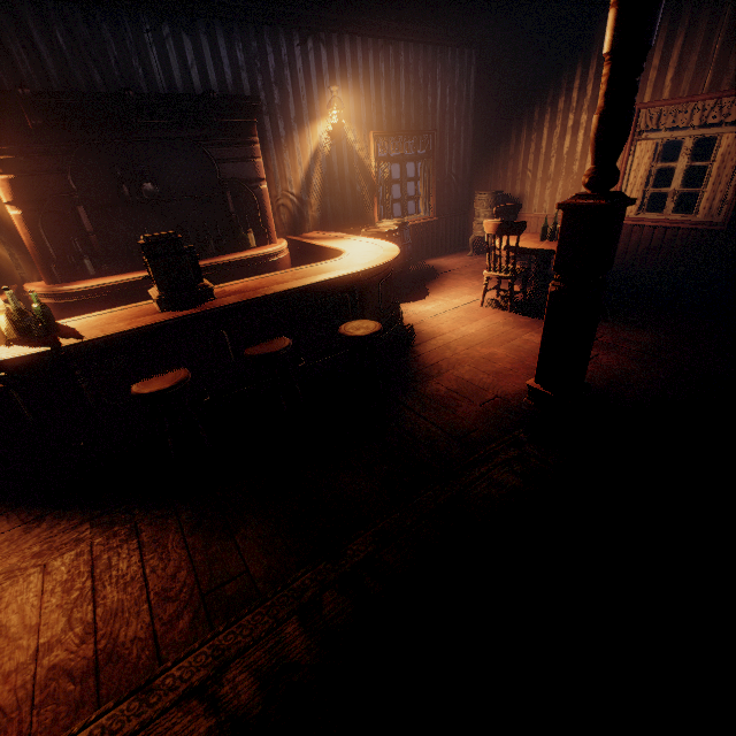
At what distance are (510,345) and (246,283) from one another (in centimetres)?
303

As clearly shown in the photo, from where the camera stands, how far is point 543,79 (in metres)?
6.42

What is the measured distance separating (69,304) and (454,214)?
7.31 metres

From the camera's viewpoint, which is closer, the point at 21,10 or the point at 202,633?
the point at 202,633

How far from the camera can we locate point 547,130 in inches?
261

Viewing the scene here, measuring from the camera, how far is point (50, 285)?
175 inches

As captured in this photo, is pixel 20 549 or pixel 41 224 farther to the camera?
pixel 41 224

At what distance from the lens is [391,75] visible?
6379 millimetres

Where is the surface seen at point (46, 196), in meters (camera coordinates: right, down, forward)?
(-3.64, -1.95, 4.16)

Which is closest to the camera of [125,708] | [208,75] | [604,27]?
[125,708]

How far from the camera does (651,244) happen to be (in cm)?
591

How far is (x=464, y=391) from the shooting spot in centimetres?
354

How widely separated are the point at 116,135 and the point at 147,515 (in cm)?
440

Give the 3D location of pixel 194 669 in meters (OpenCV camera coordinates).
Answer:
(-0.79, 1.37, 1.68)

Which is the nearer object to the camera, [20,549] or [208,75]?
[20,549]

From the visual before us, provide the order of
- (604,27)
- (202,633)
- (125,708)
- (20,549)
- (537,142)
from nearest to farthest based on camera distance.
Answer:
(125,708), (202,633), (20,549), (604,27), (537,142)

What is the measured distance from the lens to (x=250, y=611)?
6.20ft

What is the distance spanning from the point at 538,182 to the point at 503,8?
2.71m

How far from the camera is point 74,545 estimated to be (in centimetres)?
234

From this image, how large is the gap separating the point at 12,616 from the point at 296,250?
543 centimetres

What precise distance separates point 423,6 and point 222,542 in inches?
291

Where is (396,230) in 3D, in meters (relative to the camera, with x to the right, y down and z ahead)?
(0.45, -2.21, 5.91)

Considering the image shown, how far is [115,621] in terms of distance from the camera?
1.91 meters
